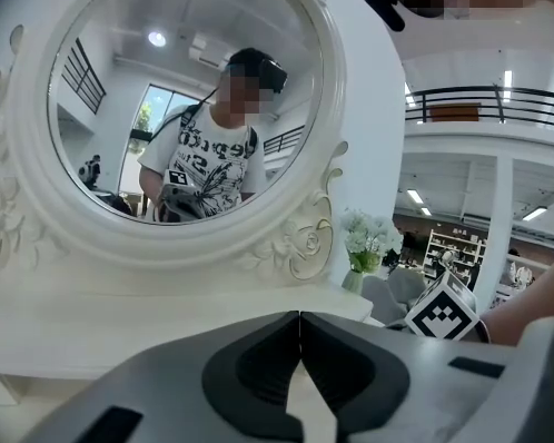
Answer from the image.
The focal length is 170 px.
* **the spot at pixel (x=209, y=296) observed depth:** 238 mm
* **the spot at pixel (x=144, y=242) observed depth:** 171 mm
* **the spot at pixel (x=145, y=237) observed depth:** 173 mm
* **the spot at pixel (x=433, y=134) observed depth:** 1812 mm
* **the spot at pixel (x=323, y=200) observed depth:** 321 mm
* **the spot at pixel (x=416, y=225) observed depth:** 3970 mm
